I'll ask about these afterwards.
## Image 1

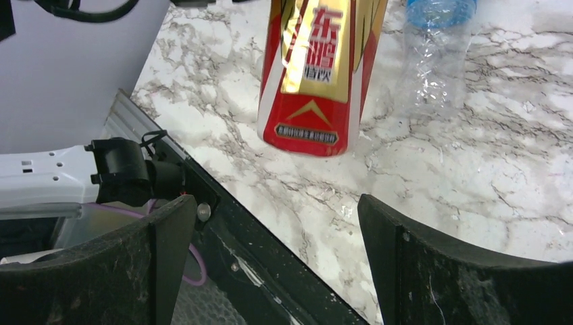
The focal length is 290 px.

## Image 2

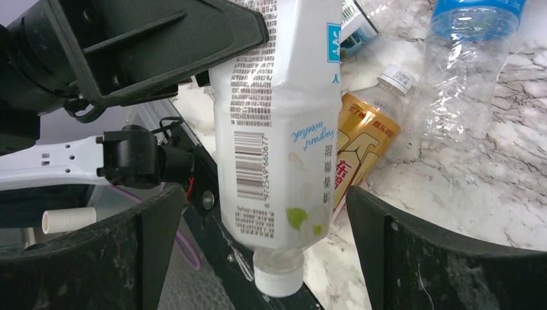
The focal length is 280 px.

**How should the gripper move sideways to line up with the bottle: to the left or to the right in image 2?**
right

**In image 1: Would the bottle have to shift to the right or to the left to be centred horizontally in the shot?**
left

